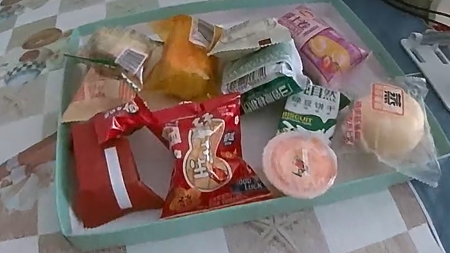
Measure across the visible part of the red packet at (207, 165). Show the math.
Actual size ≈ 7.4 cm
Endpoints: (195, 104), (216, 207)
Size in the image = √((216 - 195)² + (207 - 104)²) = 105 px
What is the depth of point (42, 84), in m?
0.320
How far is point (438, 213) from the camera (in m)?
0.216
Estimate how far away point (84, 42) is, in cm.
32.4
